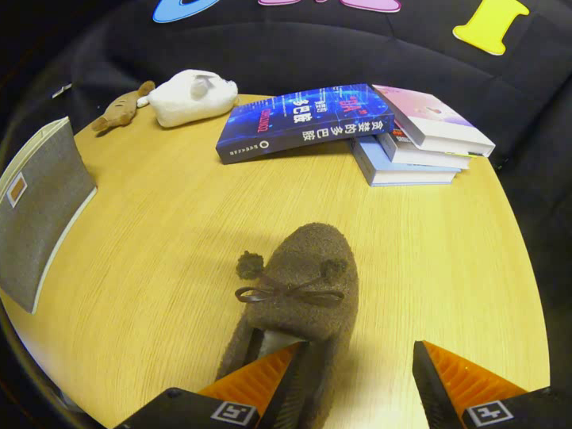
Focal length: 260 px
What's the camera's distance to point x=486, y=198? Round it. Answer in a sentence.
Its depth is about 34 cm.

Let me check the distance from point x=228, y=327 to point x=438, y=217. Round it. Tell me briefly.
Approximately 30 cm.

What is the Euclidean distance between point x=462, y=196 and point x=339, y=112? Round it. Answer in a sentence.
I get 25 cm.

Which has more distance from the camera: point x=462, y=196 or point x=225, y=249? Answer in a sentence.
The farther one is point x=462, y=196.

Find the distance between point x=339, y=112 and the camera. Round it. Tell me briefly.
Around 36 cm.

